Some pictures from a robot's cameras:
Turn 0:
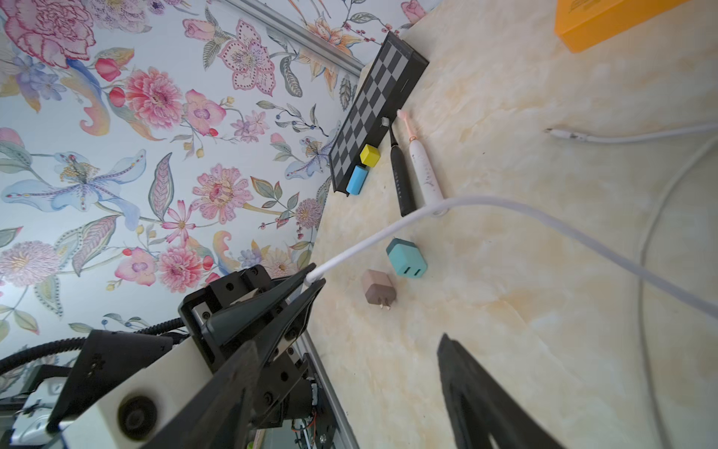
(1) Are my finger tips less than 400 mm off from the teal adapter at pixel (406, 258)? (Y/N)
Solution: Y
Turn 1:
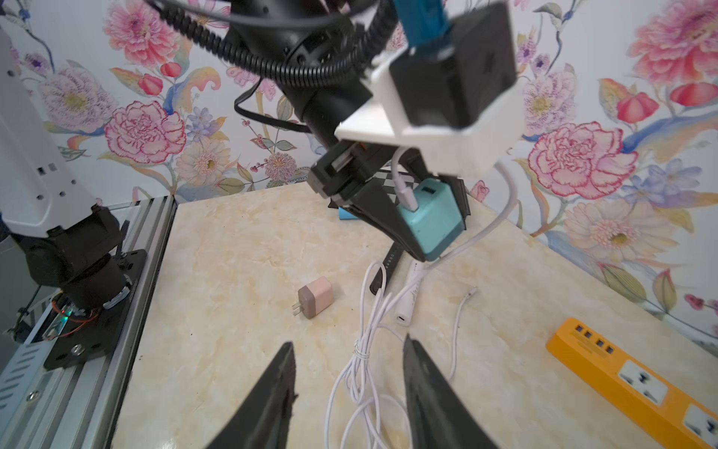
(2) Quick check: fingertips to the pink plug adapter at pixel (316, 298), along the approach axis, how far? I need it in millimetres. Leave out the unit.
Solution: 206
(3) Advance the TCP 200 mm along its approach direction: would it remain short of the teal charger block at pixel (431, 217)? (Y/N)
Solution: N
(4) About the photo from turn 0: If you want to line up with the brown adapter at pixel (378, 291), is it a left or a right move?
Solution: right
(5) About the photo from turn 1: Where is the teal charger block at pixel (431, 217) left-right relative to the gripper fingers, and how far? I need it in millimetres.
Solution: 52 right
